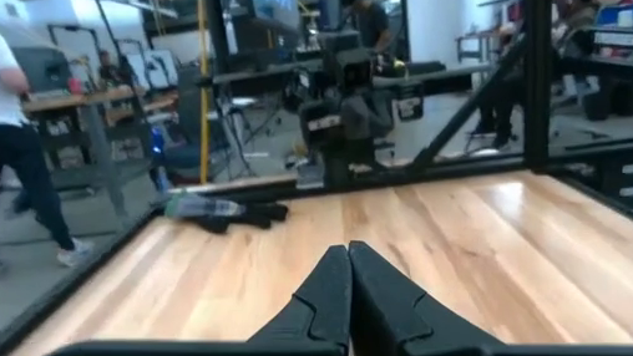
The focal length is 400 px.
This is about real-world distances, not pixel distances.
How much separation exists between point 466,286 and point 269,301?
21.9cm

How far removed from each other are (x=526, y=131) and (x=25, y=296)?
93.78 inches

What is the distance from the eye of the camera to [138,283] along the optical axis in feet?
1.771

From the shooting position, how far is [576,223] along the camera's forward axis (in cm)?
53.0

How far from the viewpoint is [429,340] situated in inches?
2.22

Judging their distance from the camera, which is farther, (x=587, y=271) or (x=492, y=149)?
(x=492, y=149)

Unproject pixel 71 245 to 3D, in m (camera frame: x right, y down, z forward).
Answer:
(-1.497, 0.415, 2.422)

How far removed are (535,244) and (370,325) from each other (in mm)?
497

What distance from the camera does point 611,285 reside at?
40.3 cm

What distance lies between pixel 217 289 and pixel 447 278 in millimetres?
278

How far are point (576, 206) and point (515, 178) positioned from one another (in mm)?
149

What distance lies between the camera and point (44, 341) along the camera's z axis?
443 millimetres

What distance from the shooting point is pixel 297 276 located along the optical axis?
50.3cm

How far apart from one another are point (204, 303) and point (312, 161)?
1.387 ft

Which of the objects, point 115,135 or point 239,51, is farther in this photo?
point 115,135

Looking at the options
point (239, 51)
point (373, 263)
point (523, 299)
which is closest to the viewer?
point (373, 263)

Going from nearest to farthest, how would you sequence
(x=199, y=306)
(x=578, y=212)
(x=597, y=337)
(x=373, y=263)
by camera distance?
1. (x=373, y=263)
2. (x=597, y=337)
3. (x=199, y=306)
4. (x=578, y=212)

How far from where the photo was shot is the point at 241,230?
26.15 inches

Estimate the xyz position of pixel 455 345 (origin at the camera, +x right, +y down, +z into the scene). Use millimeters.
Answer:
(19, 23, 55)

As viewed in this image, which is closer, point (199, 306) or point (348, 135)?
point (199, 306)

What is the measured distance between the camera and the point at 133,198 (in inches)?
121.32

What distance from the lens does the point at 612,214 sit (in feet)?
1.770

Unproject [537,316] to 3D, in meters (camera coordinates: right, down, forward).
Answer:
(0.208, 0.131, 0.375)
